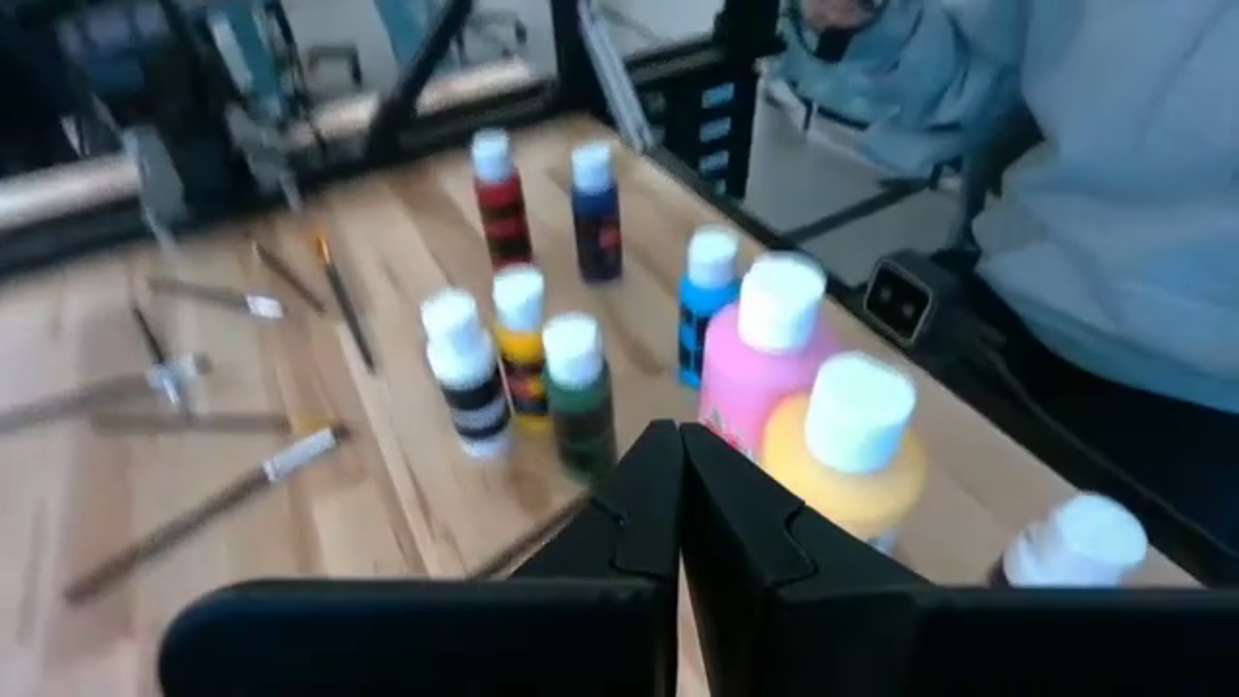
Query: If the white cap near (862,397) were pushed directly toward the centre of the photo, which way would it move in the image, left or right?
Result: Left.
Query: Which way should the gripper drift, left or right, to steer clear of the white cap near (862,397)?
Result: Left.
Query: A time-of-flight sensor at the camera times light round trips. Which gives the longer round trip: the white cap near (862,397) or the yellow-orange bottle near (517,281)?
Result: The yellow-orange bottle.
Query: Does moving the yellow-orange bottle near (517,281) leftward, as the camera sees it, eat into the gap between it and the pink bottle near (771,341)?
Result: No.
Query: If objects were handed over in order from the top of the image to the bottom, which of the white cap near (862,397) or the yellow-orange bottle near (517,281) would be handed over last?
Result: The white cap.
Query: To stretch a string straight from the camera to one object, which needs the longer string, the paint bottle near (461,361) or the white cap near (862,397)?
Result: The paint bottle.
